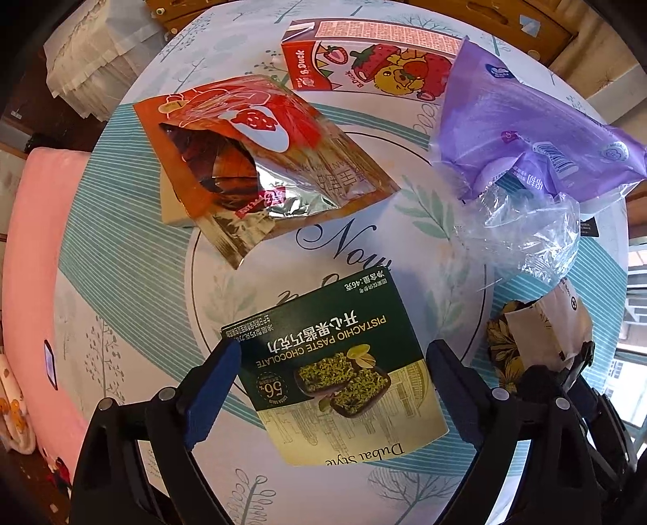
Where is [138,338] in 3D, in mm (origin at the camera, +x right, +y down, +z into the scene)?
(-145, 46, 138)

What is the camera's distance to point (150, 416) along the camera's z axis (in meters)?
0.049

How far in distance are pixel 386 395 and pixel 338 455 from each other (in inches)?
1.50

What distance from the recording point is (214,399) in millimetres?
73

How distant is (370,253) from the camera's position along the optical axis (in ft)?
0.449

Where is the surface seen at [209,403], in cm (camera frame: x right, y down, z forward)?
(-4.3, 4.3, 6.9)

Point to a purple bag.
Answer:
[526,121]

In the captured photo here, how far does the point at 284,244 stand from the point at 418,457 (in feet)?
0.531

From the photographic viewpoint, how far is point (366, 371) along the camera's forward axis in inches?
3.76

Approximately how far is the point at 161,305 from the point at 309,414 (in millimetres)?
123

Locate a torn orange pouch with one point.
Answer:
(259,162)

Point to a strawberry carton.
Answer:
[364, 61]

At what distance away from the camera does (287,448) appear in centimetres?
9.5

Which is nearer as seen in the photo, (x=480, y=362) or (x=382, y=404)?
(x=382, y=404)

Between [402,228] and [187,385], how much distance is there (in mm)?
129

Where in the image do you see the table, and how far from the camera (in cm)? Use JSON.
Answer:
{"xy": [121, 250], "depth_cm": 14.4}

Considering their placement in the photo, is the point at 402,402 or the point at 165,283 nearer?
the point at 402,402

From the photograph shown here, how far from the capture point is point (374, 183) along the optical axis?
0.432 feet

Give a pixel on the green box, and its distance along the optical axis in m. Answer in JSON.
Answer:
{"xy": [336, 364], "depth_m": 0.097}

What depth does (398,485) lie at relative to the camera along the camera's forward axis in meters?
0.123

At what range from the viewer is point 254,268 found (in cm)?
13.9

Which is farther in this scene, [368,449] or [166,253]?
[166,253]
